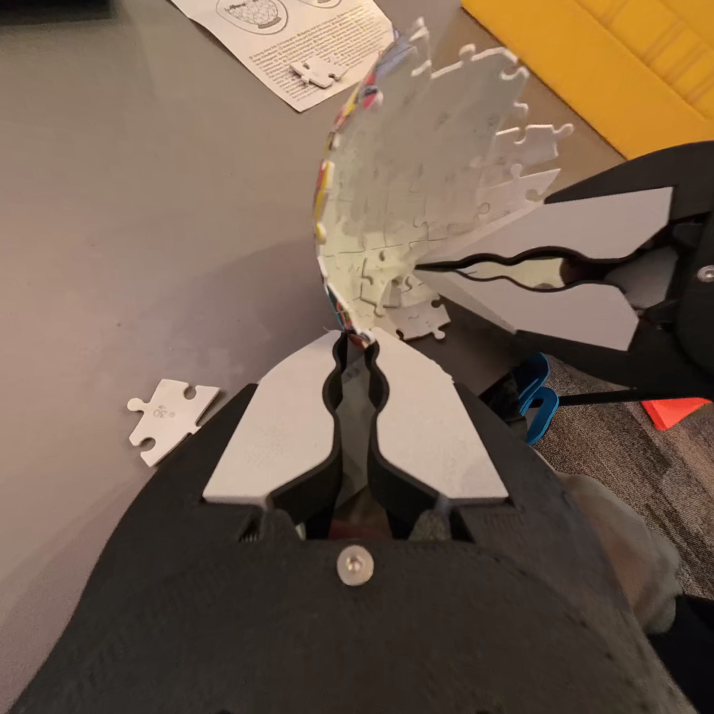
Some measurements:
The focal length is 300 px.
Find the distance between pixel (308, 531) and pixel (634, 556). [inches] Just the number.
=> 7.8
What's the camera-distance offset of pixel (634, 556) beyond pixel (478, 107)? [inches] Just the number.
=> 2.2
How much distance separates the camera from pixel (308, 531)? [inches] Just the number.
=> 5.3
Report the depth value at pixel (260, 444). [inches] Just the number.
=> 2.9
